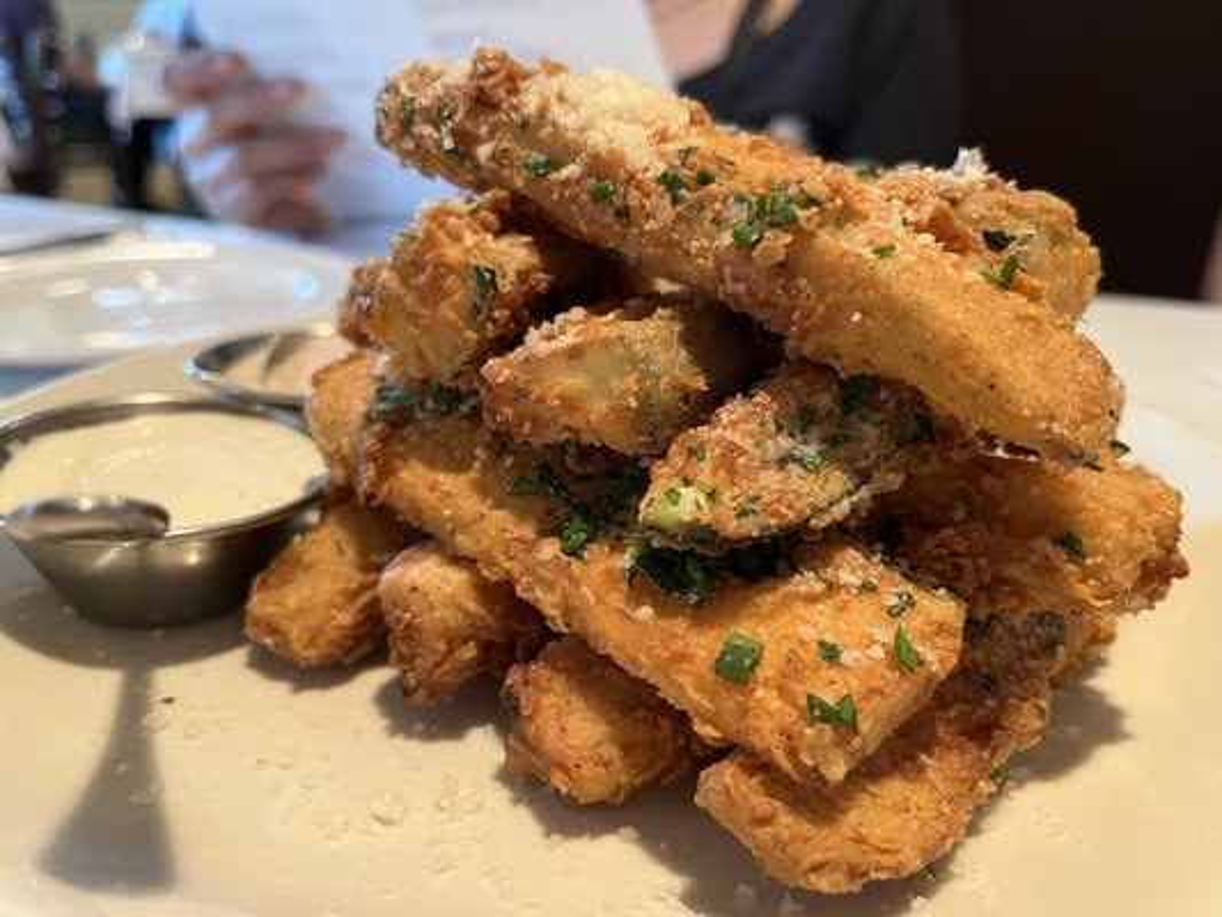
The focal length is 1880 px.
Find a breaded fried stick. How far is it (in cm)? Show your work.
Position in the image: (762, 241)
Endpoints: (404, 69), (1113, 406)
Apparent size = sqrt((1113 - 404)^2 + (406 - 69)^2) = 785 px
Actual size ≈ 12.0 cm
Depth = focal length * actual size / apparent size = 1880 * 12.0 / 785 = 28.7 cm
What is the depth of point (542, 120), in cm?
31.2
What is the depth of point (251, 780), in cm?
30.3
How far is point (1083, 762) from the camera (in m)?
0.303
